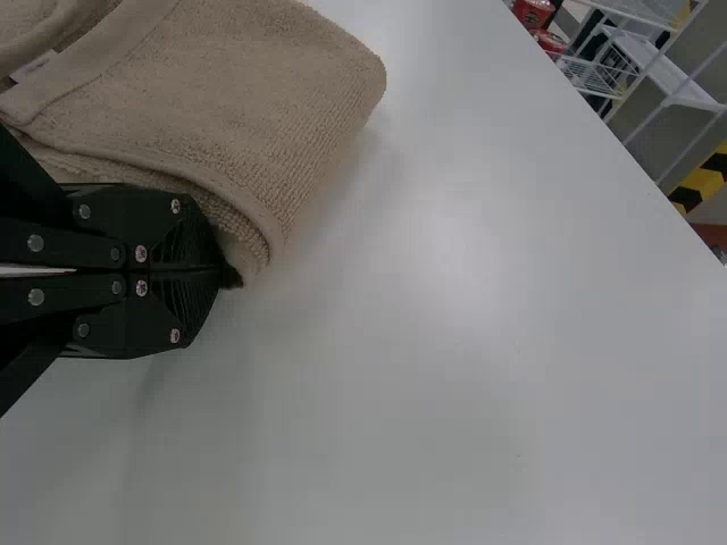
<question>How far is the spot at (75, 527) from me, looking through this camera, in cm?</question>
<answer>13.4 cm</answer>
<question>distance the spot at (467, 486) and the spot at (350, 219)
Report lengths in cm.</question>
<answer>14.1 cm</answer>
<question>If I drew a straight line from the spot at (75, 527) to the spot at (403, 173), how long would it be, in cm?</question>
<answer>22.9 cm</answer>
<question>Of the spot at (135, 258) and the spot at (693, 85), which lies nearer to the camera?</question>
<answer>the spot at (135, 258)</answer>
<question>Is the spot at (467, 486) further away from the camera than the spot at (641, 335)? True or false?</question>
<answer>false</answer>
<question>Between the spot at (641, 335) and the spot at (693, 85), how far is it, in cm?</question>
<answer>187.7 cm</answer>
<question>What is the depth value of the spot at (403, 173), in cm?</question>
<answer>28.0 cm</answer>
